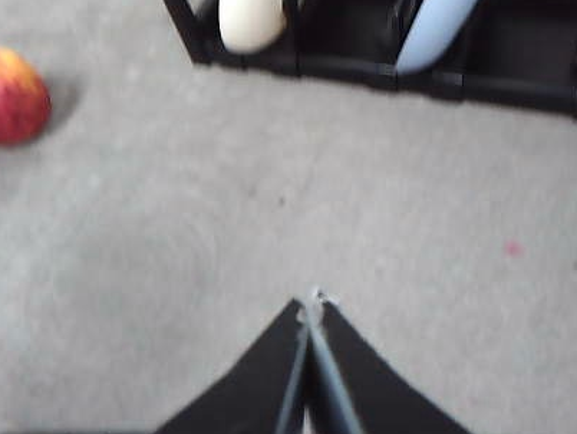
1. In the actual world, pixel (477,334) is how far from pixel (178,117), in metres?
Around 0.290 m.
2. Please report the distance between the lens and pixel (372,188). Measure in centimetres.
That's 44.8 cm.
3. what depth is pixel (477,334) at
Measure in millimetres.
Around 377 mm.
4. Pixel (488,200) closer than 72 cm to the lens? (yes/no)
yes
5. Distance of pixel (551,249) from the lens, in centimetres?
The depth is 39.6 cm.
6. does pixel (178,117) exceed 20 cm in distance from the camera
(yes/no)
yes
